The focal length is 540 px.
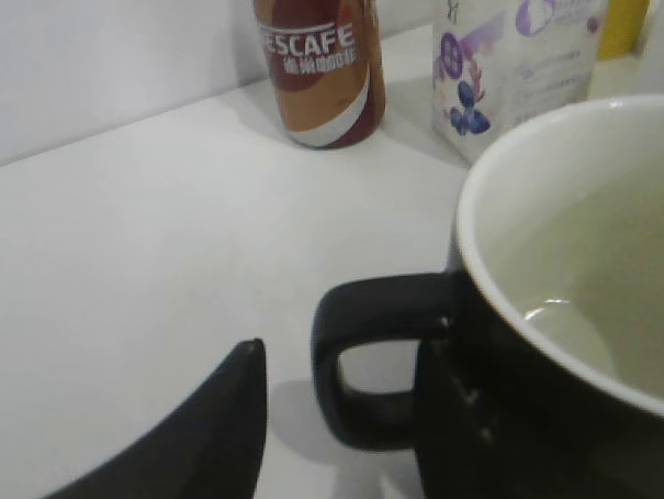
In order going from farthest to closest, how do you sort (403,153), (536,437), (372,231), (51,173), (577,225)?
(51,173), (403,153), (372,231), (577,225), (536,437)

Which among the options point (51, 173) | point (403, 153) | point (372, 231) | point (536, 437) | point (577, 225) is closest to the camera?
point (536, 437)

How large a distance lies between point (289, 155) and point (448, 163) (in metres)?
0.081

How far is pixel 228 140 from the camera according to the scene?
11.72 inches

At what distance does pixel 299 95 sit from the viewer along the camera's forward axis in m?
0.256

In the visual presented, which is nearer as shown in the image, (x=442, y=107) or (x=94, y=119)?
(x=442, y=107)

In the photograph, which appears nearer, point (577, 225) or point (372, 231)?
point (577, 225)

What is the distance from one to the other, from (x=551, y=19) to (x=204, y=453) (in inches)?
7.65

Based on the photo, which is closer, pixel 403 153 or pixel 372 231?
pixel 372 231

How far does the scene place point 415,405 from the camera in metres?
0.116

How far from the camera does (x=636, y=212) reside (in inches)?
4.83

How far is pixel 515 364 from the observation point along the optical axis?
8.6cm

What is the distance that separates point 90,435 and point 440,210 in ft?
0.513

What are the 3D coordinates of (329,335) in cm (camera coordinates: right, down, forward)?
(0.0, 1.7, 11.0)

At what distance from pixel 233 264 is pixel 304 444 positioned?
87 millimetres

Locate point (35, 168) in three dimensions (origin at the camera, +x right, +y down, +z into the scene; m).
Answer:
(-0.168, -0.046, 0.306)

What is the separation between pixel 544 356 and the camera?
78 millimetres

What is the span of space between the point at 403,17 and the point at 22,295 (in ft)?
0.915

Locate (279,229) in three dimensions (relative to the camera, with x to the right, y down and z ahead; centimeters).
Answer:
(-2.3, -0.9, 23.8)

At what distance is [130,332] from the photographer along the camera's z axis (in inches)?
8.22

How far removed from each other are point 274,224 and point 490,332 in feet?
0.531

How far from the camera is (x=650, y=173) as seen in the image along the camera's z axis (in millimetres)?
116

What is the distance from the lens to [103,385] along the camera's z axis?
193 millimetres
